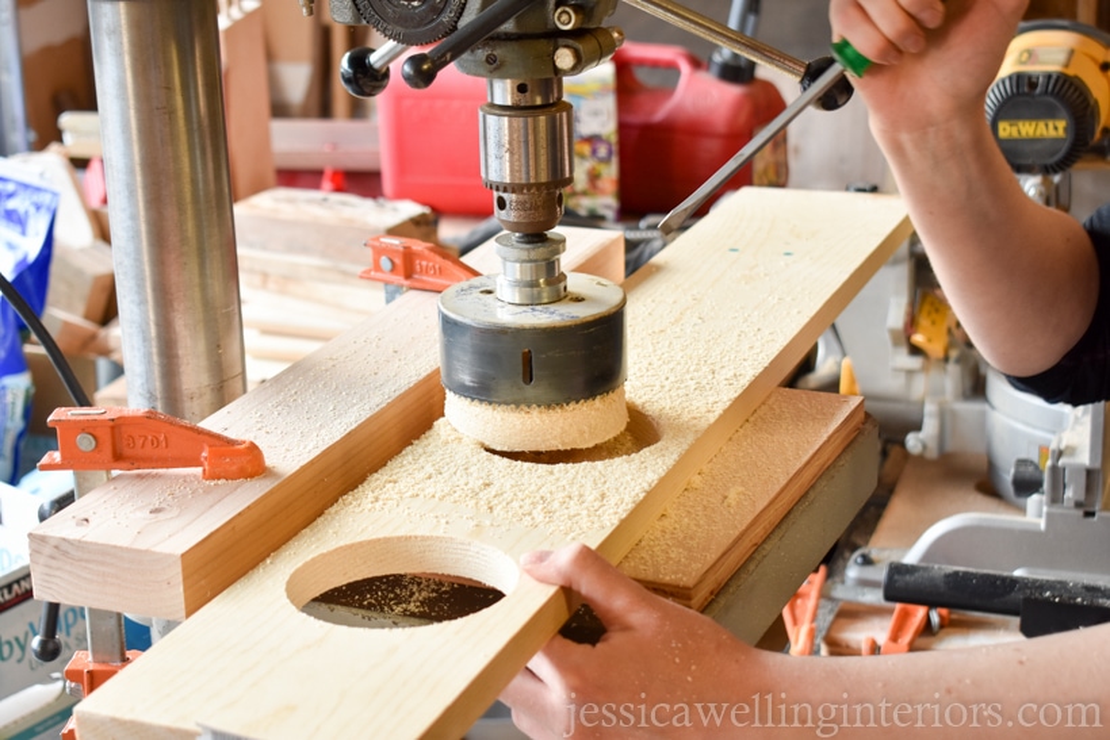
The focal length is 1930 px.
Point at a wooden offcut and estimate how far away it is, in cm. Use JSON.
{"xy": [742, 494], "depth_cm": 106.4}
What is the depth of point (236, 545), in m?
0.940
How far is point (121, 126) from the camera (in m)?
1.035
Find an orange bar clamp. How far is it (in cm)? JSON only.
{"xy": [144, 445], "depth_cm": 97.6}
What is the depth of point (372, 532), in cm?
96.5
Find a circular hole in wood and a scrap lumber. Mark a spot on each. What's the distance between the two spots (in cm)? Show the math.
Circular hole in wood: pixel (402, 582), depth ≈ 105.3 cm
Scrap lumber: pixel (299, 452), depth ≈ 100.6 cm
Offset in the image plane ≈ 8.8 cm
Depth offset = 105.3 - 100.6 = 4.7 cm
Distance = √(offset in the image plane² + depth offset²) = √(8.8² + 4.7²) = 10.0 cm
